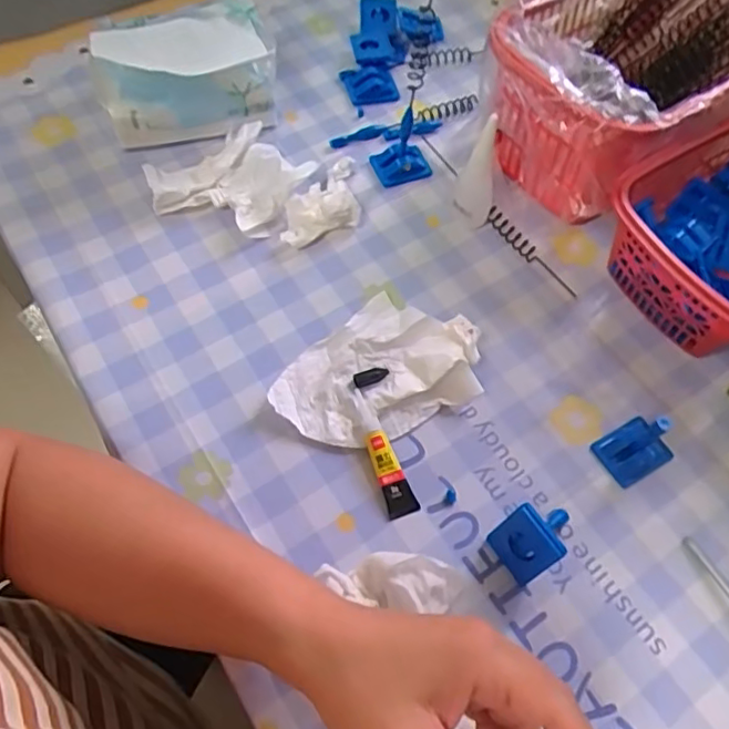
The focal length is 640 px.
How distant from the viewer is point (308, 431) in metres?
0.41

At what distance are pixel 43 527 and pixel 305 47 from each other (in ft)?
1.63

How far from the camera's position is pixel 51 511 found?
1.047ft

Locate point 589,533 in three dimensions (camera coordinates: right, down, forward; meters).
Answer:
(0.138, 0.104, 0.390)

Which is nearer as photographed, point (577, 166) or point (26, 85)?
point (577, 166)

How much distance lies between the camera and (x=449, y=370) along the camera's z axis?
1.371 feet

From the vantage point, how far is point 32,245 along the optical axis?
0.48 meters

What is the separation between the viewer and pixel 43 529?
31.7cm

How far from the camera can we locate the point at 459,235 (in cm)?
49.8

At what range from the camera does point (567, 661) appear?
0.35 metres

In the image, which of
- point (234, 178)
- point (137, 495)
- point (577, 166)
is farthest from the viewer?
point (234, 178)

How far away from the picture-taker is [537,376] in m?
0.44

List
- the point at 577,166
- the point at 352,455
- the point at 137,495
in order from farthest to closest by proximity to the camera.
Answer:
the point at 577,166 → the point at 352,455 → the point at 137,495

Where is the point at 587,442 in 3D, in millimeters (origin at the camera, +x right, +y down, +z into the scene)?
(148, 52, 422)

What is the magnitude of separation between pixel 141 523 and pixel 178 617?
1.96 inches

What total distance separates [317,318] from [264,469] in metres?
0.12

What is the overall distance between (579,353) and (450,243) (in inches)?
5.13

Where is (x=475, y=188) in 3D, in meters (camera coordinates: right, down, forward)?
(0.084, -0.133, 0.482)

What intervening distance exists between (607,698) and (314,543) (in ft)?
0.60

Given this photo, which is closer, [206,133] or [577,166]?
[577,166]

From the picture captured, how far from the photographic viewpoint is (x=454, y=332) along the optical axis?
1.416ft

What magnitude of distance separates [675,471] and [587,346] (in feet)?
0.34

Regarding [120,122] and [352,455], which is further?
[120,122]
